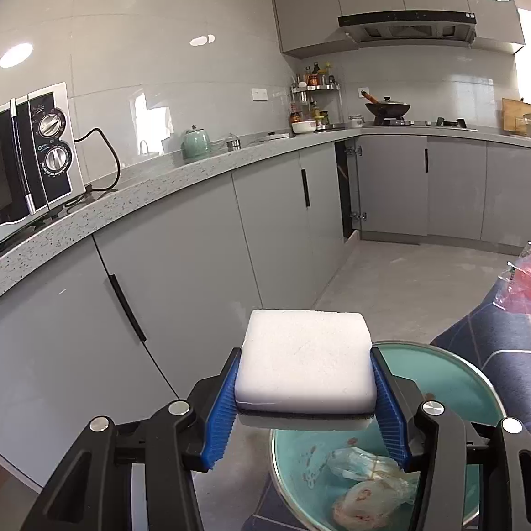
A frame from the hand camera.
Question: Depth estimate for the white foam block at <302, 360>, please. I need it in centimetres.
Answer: Estimated at 10.9cm.

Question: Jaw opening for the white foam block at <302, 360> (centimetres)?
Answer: I'd say 5.2cm.

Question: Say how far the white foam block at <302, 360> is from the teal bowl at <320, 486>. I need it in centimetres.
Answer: About 33.5cm apart.

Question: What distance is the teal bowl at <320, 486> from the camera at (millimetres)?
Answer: Its depth is about 324mm.

